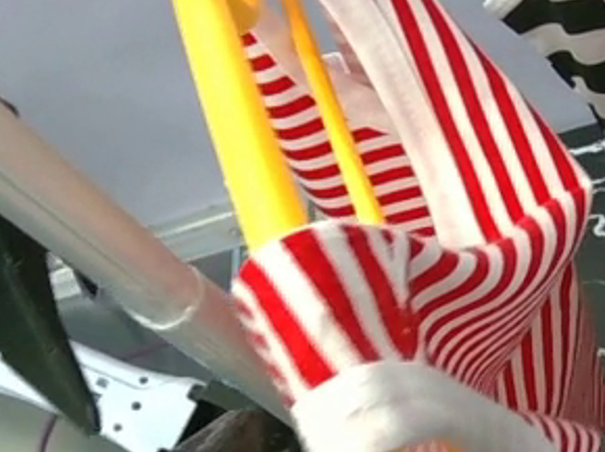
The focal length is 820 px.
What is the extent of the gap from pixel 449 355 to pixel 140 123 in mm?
645

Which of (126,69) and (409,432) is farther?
(126,69)

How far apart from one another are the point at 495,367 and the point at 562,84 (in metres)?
0.539

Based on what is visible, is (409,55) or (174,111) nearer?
(409,55)

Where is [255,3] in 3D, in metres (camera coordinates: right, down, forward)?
(-0.009, -0.048, 0.187)

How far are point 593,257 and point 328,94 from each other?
0.420m

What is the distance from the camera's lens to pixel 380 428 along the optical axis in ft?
0.365

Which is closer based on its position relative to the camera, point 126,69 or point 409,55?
point 409,55

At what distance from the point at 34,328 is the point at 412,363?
20.8 centimetres

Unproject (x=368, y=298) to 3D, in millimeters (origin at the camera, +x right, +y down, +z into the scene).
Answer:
(10, 11, 124)

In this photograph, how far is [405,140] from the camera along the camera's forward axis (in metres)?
0.231

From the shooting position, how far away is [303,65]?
0.268m

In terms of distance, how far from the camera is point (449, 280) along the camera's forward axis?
15.0 cm

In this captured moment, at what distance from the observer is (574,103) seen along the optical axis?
0.680 meters

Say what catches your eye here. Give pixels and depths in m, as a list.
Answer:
- red striped strap (382,363): 0.118 m

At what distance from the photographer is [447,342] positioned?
0.147 metres

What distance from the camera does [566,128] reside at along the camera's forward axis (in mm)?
694

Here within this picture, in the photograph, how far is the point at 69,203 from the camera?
212 millimetres
